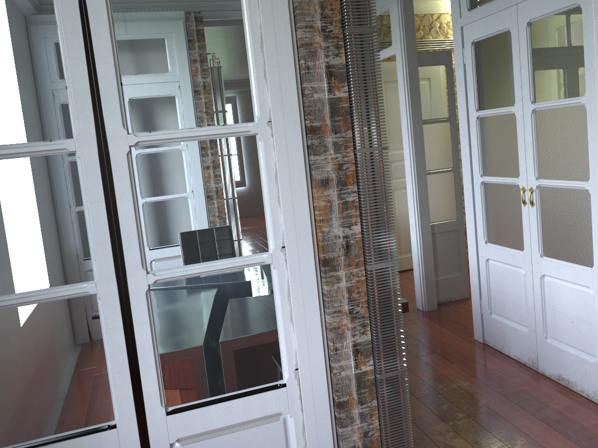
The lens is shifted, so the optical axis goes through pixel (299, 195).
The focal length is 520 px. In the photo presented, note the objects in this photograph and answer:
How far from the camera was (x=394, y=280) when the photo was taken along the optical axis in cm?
180

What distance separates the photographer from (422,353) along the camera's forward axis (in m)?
3.57

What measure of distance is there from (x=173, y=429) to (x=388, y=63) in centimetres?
461

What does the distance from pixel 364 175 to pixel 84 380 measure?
3.59 feet

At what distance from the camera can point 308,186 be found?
1.74 meters

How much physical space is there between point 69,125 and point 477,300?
3009mm

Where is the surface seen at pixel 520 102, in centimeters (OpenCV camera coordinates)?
(128, -53, 299)

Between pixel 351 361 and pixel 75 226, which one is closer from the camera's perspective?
pixel 75 226

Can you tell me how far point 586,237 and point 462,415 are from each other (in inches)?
44.9

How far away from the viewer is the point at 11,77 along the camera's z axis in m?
1.47

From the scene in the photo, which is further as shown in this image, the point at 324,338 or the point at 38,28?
the point at 324,338

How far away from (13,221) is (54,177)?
17 cm

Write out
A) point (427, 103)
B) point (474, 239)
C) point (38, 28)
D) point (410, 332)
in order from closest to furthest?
point (38, 28)
point (474, 239)
point (410, 332)
point (427, 103)

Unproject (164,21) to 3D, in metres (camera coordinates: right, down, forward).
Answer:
(-0.41, -0.53, 1.58)

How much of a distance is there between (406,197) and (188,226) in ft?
14.1

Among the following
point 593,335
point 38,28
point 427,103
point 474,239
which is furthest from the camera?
point 427,103

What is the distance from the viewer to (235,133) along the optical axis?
166 cm

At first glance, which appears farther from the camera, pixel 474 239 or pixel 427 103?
pixel 427 103

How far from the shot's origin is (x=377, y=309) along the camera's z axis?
179 centimetres

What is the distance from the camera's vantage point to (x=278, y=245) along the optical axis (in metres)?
1.72

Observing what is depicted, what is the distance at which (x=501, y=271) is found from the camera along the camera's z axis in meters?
3.37

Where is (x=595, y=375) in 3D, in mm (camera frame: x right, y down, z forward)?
(1563, 953, 2721)

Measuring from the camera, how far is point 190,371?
1.68m
